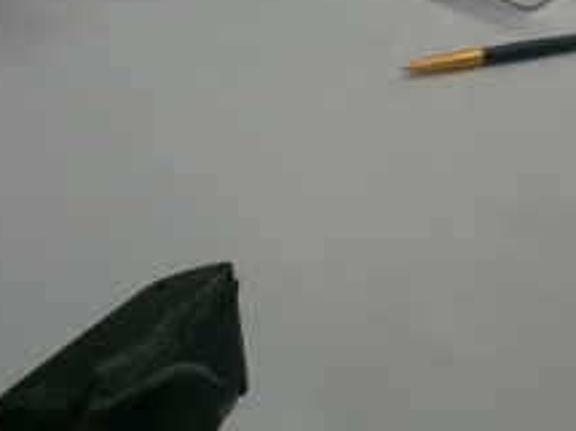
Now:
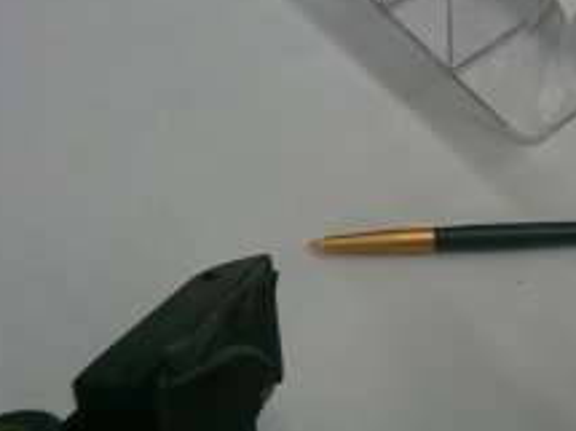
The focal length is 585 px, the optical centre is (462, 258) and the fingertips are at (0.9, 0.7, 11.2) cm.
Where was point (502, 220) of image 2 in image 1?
[526, 39]
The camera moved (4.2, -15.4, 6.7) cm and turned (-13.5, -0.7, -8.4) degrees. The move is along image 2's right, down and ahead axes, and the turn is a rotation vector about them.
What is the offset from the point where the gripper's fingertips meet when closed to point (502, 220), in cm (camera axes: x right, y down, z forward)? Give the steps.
Same point in image 1: (526, 39)
Lens distortion: small
With the camera's turn undone = (526, 39) rotated by (13.5, 0.7, 8.4) degrees = (588, -122)
Parallax in y = -122 - 220 = -342 px
Pixels from centre = -122 - 258 = -380 px
Depth = (focal length * move down - pixels from centre * move ahead) / parallax = (585 * (-15.4) - (-380) * 6.7) / (-342) = (-9009 - (-2546)) / (-342) = -6463 / (-342) = 18.9 cm
Right of the camera = (x - centre x) * depth / focal length = (502 - 462) * 18.9 / 585 = 1.3 cm
Down from the camera = (y - centre y) * depth / focal length = (220 - 258) * 18.9 / 585 = -1.2 cm
From the fingertips = (right, down, depth) - fingertips = (1.3, -1.2, 18.9) - (0.9, 0.7, 11.2) = (0.4, -1.9, 7.7) cm
Is that point where the fingertips would close? no
